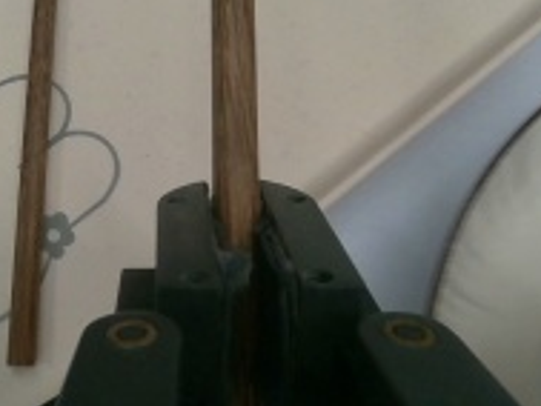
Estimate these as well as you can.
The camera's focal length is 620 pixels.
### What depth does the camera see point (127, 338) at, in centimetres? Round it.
7

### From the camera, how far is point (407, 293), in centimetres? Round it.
17

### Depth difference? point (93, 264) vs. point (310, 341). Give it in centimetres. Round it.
9

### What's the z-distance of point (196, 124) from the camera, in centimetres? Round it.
18

